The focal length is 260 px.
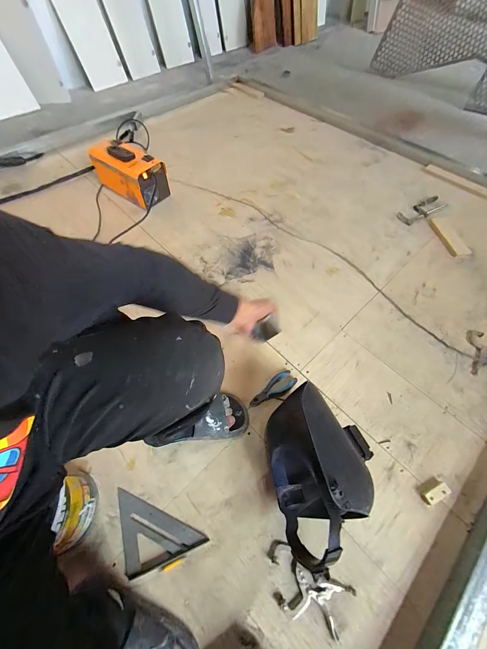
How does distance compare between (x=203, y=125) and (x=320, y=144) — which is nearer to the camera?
(x=320, y=144)

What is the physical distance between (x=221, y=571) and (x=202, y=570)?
1.66 inches

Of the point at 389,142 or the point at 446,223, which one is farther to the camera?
the point at 389,142

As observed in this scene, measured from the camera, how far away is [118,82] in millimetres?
2044

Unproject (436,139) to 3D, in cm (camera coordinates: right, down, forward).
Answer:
(113.1, -108.4, 150.3)

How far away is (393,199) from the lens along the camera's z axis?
1139mm

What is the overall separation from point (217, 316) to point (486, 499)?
78.0 centimetres

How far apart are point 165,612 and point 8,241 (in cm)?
71.6

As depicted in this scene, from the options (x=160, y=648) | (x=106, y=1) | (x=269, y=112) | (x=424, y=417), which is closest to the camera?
(x=160, y=648)

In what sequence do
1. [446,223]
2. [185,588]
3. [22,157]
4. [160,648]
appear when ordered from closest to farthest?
[160,648] < [185,588] < [446,223] < [22,157]

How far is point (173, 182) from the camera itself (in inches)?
50.35

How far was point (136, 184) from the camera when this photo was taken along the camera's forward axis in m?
1.078

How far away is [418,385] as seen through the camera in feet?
2.501

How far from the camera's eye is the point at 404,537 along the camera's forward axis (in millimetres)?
587

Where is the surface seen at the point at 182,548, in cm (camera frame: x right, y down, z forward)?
(-13.5, 49.6, 56.8)

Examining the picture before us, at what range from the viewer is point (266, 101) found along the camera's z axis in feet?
5.328

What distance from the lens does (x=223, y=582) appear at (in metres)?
0.550

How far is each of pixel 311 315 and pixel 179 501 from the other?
2.166 feet

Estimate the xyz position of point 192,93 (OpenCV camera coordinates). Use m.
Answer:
(-0.330, -1.490, 1.652)

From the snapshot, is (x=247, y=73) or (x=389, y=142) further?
(x=247, y=73)

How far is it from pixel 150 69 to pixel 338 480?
9.613 ft

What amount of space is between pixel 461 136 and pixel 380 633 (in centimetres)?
217.3

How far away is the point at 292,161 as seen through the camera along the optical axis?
136.0 centimetres
